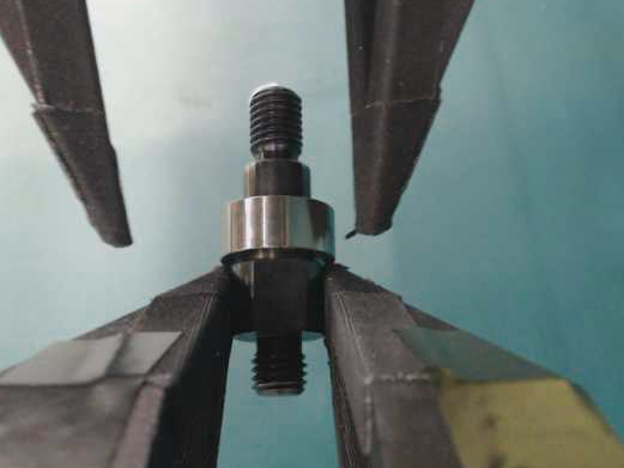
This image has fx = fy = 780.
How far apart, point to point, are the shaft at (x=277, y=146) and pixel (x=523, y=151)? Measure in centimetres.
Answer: 13.7 cm
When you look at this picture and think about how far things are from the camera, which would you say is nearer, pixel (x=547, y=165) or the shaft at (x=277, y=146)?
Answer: The shaft at (x=277, y=146)
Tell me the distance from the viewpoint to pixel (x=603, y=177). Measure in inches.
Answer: 10.4 in
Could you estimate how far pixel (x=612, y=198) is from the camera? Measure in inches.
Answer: 10.3 in
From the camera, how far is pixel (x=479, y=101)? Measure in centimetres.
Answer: 28.2 cm
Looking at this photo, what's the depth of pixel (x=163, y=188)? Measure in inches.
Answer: 10.4 in
